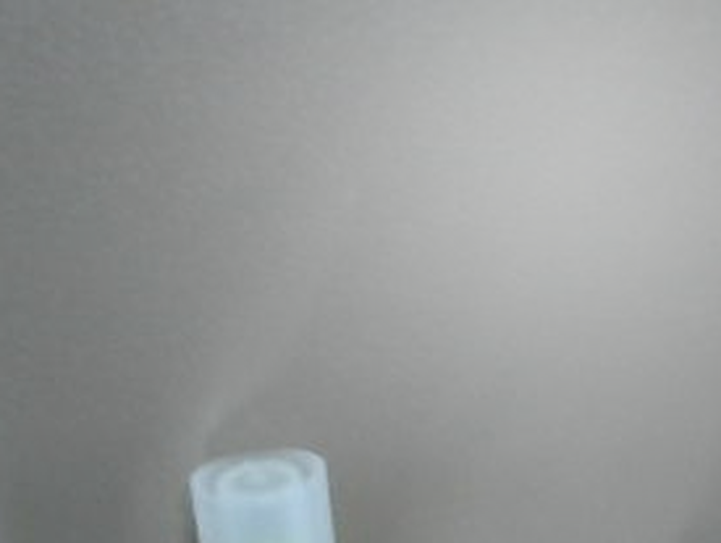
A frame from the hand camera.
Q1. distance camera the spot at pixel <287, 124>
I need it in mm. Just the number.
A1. 137

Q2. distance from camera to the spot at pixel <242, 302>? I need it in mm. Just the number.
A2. 141

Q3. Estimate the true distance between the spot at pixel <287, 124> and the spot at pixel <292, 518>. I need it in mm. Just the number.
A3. 45

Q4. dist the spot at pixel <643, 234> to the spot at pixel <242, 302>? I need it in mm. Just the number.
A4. 47

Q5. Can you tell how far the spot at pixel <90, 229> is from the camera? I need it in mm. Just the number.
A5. 137

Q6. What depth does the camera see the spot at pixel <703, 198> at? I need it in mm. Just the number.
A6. 145

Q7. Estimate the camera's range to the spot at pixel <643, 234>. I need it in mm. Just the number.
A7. 145

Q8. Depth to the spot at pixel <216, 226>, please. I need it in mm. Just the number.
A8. 139

